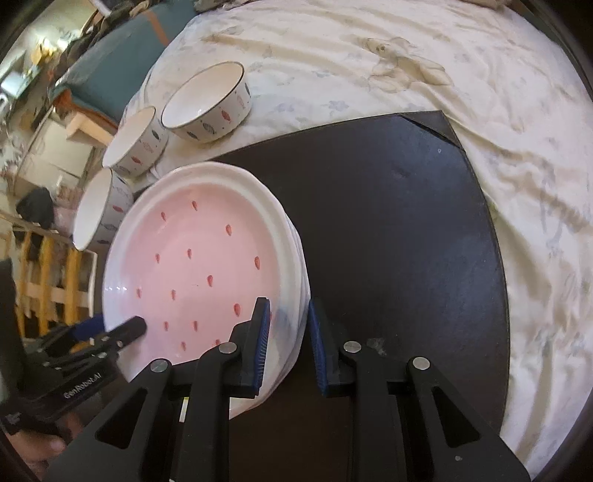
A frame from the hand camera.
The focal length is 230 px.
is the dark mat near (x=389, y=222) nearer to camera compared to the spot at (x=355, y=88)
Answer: yep
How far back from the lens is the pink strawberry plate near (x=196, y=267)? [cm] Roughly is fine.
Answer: 17 centimeters
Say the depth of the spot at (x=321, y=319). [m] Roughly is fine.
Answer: 0.10 meters
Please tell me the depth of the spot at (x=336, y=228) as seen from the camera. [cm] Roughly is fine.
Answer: 16 centimeters
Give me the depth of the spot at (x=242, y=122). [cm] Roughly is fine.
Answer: 23 centimeters
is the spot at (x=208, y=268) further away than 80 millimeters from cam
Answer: yep
